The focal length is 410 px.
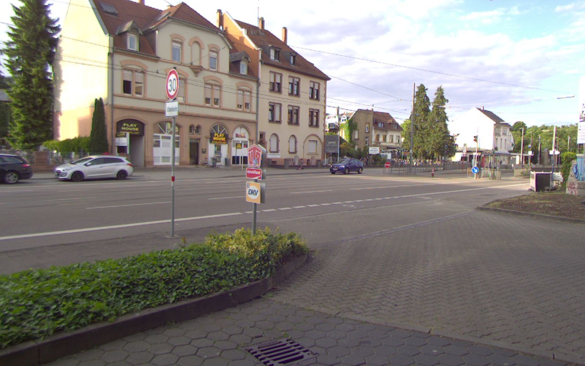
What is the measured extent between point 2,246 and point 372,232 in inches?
287

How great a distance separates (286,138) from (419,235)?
133ft

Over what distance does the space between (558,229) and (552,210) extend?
2571mm

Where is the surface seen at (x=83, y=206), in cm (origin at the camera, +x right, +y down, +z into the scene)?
(-622, 66, 1232)

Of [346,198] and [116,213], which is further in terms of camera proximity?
[346,198]

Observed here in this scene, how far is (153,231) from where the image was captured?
878 cm

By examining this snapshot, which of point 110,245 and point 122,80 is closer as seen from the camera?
point 110,245

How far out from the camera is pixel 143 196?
15.2 metres

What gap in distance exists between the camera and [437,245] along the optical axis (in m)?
7.73

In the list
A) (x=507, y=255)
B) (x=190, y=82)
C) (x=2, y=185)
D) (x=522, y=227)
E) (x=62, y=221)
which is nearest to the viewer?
(x=507, y=255)

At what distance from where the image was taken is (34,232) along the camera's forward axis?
885cm

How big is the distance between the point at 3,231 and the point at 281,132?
3997 cm

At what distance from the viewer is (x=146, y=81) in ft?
116

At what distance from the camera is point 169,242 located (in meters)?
7.80

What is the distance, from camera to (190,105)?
38585 mm

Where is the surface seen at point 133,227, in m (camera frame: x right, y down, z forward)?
(-3.73, 1.00, 9.72)

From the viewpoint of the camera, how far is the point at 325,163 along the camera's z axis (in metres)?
49.6

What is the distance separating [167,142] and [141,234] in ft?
100

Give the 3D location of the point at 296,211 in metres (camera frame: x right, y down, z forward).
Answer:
(0.14, 0.85, 12.71)

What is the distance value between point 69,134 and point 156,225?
33.4 meters

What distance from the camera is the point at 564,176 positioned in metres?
21.9

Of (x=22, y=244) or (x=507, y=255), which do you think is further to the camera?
(x=22, y=244)

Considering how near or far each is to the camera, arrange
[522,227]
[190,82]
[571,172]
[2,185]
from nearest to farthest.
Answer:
1. [522,227]
2. [2,185]
3. [571,172]
4. [190,82]
